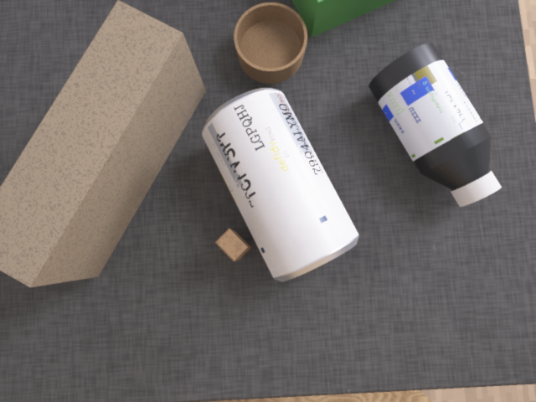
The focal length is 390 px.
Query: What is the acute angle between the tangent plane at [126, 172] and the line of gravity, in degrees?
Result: 0°.
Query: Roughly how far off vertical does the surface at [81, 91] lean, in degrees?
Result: 90°.
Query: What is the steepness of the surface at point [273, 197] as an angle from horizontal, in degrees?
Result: 17°.
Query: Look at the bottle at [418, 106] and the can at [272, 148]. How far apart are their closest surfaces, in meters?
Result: 0.06 m.
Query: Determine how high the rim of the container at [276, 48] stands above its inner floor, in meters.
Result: 0.02 m.
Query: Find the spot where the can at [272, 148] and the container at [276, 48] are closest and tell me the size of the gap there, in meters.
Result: 0.02 m.
